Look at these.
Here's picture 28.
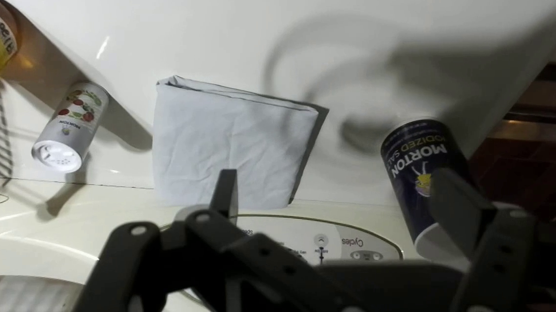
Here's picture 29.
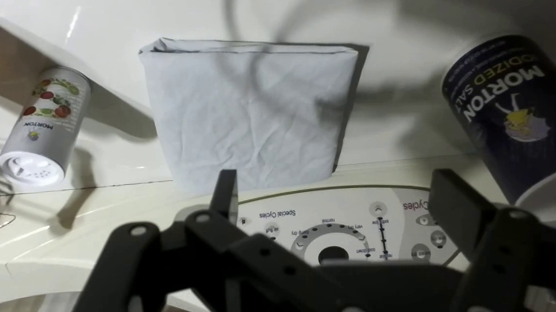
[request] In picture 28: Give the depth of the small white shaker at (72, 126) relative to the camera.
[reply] The small white shaker at (72, 126) sits about 322 mm away.
